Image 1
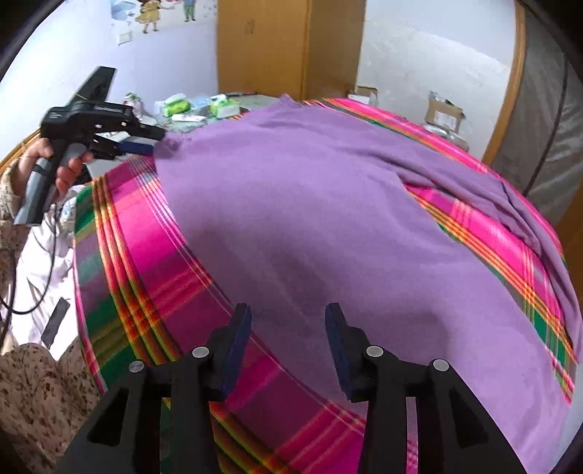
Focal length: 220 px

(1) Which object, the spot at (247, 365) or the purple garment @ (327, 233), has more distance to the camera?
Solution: I'd go with the purple garment @ (327, 233).
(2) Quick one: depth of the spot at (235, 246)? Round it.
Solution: Close to 17 cm.
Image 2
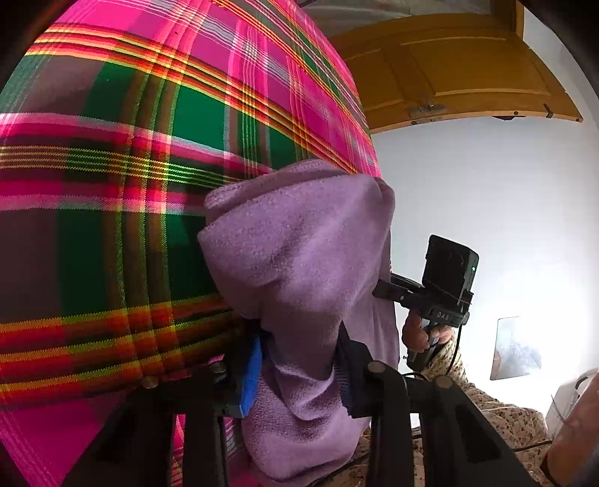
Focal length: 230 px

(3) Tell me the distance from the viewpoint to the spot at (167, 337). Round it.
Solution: Around 9 cm.
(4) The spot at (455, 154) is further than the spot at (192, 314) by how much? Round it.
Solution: My estimate is 76 cm.
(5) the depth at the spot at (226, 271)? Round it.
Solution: It's 10 cm away.
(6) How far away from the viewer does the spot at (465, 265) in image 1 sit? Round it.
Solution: 16 cm from the camera.
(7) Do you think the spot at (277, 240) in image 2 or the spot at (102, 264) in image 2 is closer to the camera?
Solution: Closer: the spot at (102, 264) in image 2
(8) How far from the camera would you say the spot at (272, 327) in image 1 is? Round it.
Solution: It's about 13 cm away.
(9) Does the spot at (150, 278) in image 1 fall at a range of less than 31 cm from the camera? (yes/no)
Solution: yes
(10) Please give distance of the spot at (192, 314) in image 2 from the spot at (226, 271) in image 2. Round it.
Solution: The distance is about 3 cm.
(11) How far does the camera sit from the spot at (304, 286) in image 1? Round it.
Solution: I'd say 15 cm.
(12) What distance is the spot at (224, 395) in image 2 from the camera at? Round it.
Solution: That's 7 cm.
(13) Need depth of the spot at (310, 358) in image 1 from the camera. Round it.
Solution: Maybe 12 cm.
